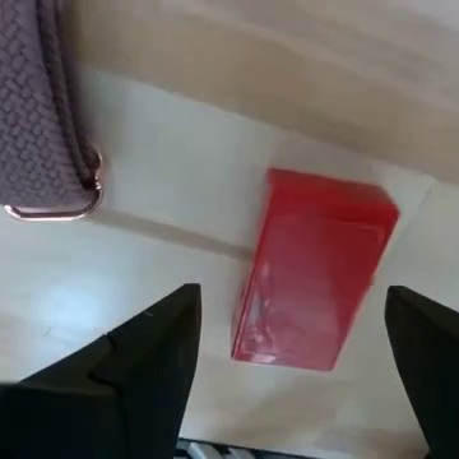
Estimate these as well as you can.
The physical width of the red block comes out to 3.3 centimeters.
